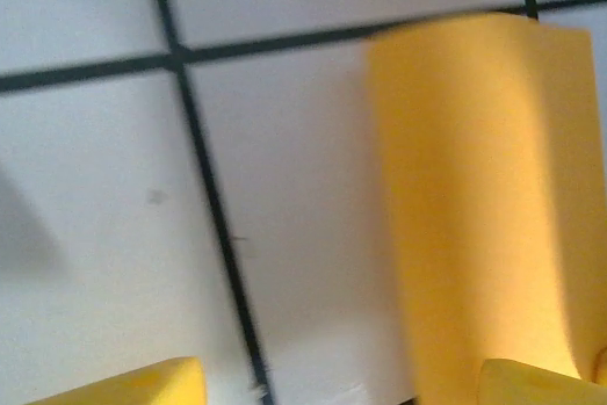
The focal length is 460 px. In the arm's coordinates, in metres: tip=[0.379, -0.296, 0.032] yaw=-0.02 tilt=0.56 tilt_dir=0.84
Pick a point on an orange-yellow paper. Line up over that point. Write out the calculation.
Orange-yellow paper: at (486, 109)
Spot straight below the gripper: (305, 346)
Gap right in the image ≈ 0.052 m
Gap up in the image ≈ 0.062 m
Image right, in the arm's axes = (cos(yaw), sin(yaw)) = (cos(-0.02), sin(-0.02)) = (1.000, -0.020)
Image up, in the arm's axes = (-sin(yaw), cos(yaw)) = (0.020, 1.000)
Move = gap right × image right + gap up × image up = 0.052 × (1.000, -0.020) + 0.062 × (0.020, 1.000) = (0.053, 0.061) m
Goal = tip + move = (0.379, -0.296) + (0.053, 0.061) = (0.432, -0.235) m
Distance to move = √(0.053² + 0.061²) = 0.081 m
Lined up before the move (within 0.02 m)? 0.081 ≥ 0.02, so no
